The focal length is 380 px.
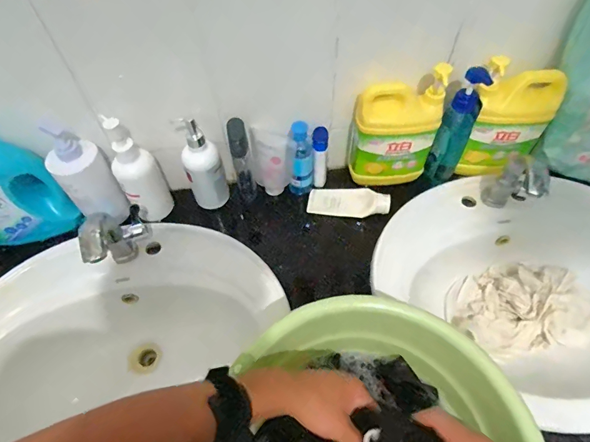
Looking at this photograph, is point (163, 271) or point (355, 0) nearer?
point (355, 0)

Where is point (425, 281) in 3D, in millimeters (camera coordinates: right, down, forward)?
(246, 114, 718)

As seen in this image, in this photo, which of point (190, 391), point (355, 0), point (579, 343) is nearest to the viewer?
point (190, 391)

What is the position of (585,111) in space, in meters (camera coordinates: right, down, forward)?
(0.502, -0.189, 0.655)

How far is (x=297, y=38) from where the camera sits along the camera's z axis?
594 mm

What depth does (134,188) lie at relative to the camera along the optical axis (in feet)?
2.207

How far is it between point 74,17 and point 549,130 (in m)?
0.802

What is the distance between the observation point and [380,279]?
25.53 inches

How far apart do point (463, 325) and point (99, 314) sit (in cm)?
66.3

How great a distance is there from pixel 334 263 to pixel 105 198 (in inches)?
17.48

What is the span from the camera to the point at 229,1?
22.32 inches

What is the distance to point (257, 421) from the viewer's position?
0.377 metres

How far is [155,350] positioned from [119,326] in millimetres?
88

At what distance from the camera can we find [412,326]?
478 millimetres

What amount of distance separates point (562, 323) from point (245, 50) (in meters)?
0.722

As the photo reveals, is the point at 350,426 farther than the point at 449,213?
No

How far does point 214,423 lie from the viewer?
34.6 centimetres

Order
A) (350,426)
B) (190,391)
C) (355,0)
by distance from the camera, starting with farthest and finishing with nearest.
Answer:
(355,0) > (350,426) > (190,391)

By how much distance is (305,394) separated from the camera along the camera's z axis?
1.337ft

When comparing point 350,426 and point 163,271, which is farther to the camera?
point 163,271

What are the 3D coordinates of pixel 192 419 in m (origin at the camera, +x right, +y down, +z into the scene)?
(-0.091, 0.177, 0.337)

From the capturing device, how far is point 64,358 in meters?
0.670

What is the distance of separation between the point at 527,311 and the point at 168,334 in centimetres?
68.5
